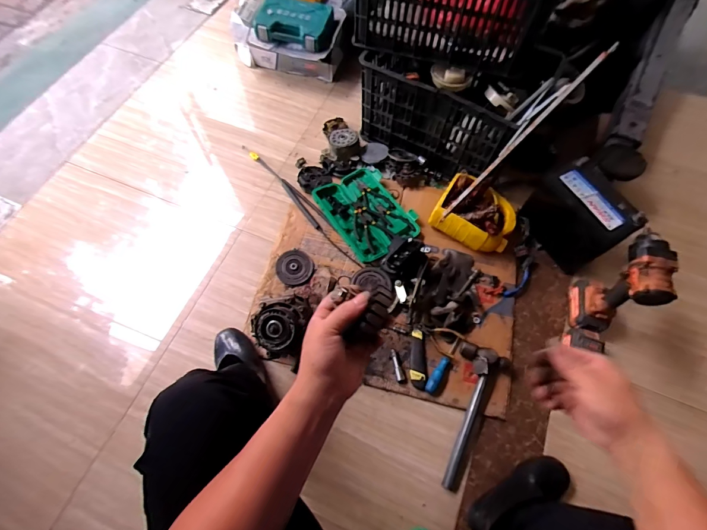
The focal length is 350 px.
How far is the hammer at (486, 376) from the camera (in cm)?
82.5
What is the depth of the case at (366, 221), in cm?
105.1
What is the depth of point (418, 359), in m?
0.88
